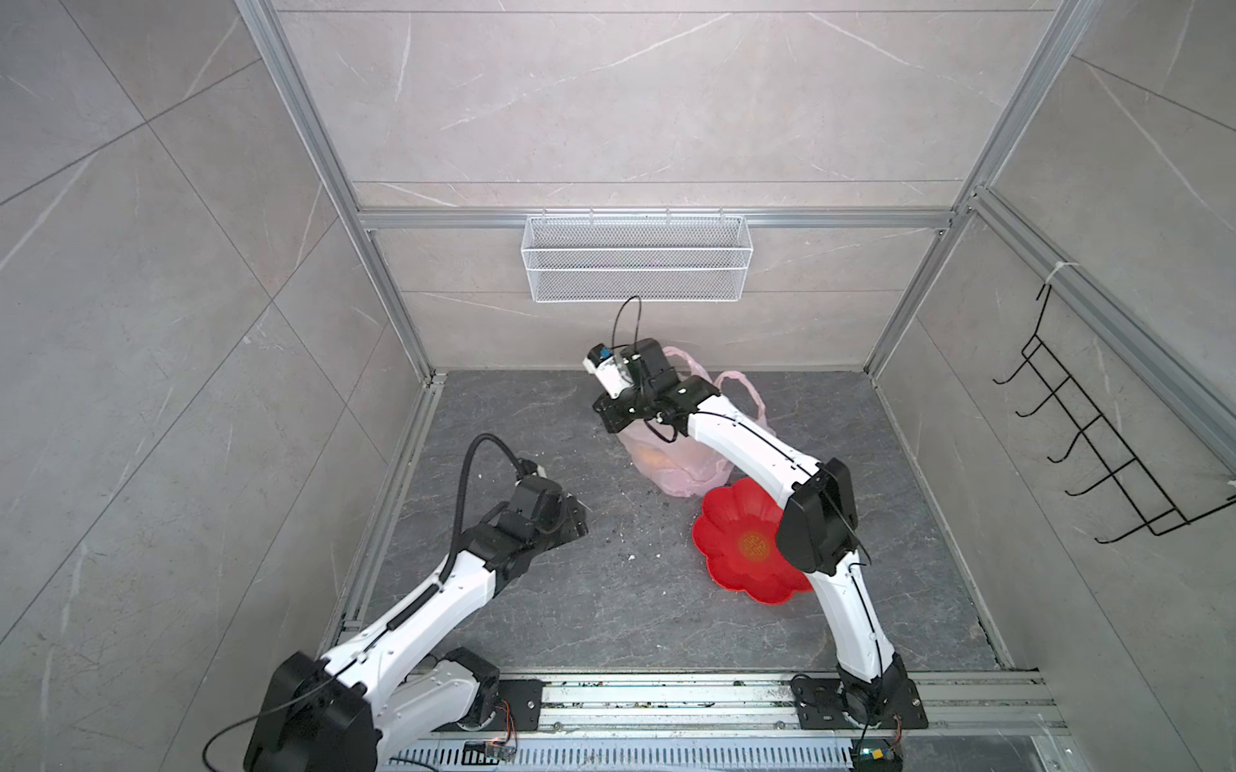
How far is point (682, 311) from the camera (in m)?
1.131
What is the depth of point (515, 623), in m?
0.833
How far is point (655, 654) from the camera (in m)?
0.803
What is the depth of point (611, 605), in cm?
85.4
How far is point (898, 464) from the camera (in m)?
1.060
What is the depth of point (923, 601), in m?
0.862
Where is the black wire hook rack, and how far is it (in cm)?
(1083, 419), 71.1 cm
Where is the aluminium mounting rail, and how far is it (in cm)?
(958, 706), 76.5 cm
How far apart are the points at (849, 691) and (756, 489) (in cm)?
38.6
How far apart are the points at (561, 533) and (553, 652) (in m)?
0.224
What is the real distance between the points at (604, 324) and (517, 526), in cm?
65.1
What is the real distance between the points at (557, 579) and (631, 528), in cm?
17.3
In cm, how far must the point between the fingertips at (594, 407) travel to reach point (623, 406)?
12.3
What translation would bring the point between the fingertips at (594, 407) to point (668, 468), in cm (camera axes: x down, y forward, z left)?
12.6, 7.3, -14.9
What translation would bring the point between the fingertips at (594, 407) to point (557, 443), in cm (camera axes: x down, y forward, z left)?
8.2, 17.3, 9.9
